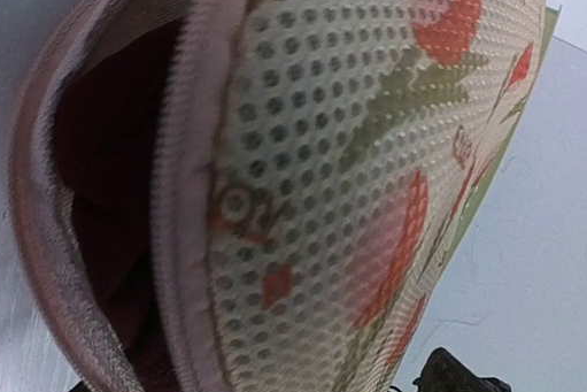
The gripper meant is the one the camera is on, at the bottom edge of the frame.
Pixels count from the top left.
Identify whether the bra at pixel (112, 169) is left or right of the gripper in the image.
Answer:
Left.
